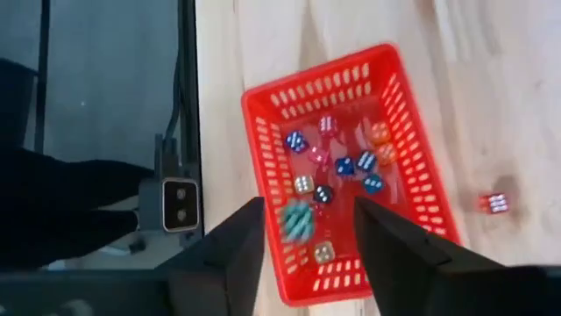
Question: Would the red die at (328, 123) require a move to the left to line up with the stationary gripper?
Answer: yes

Question: So, are my fingers currently left of the basket at (355, 88)?
Answer: yes

Question: Is the dice at (296, 143) located up or down from the basket at (355, 88), as seen in the picture?
Answer: down

